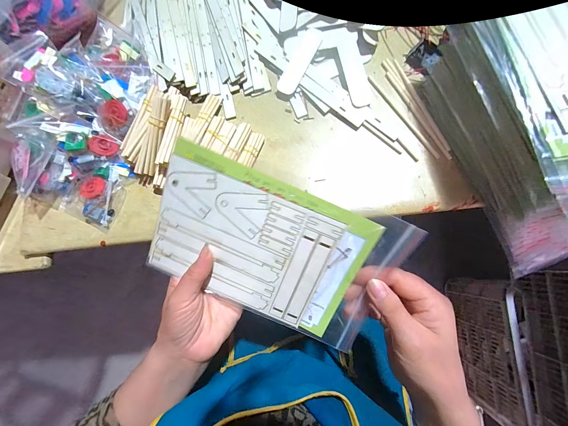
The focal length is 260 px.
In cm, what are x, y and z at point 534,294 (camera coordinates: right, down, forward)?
(58.2, 19.0, 59.3)

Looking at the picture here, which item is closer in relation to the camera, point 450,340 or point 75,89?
point 450,340

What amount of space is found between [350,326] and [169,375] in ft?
0.645

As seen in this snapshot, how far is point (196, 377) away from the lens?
0.936 ft

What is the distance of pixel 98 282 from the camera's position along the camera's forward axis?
118.0cm

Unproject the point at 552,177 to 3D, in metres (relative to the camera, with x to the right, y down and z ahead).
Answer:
(0.213, -0.029, 0.203)

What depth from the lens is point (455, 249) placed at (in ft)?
2.976

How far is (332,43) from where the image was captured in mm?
367

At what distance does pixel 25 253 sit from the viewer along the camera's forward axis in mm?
359

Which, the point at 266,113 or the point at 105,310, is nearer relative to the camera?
the point at 266,113

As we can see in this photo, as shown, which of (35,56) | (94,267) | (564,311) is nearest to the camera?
(35,56)

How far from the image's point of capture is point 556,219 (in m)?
0.229

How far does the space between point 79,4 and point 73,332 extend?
1.323 metres

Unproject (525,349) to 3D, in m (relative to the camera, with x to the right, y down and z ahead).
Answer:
(0.581, 0.327, 0.615)

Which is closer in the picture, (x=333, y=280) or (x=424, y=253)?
(x=333, y=280)

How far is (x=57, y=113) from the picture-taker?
1.162 ft

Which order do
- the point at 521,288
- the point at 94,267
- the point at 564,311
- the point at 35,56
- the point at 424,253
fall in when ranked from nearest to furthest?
the point at 35,56
the point at 564,311
the point at 521,288
the point at 424,253
the point at 94,267

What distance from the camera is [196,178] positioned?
25.0cm

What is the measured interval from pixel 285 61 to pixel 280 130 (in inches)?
4.12

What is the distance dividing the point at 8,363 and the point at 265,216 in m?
1.512

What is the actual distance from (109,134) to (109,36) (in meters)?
0.157

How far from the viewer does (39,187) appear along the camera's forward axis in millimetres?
351

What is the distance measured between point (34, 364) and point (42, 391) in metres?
0.139
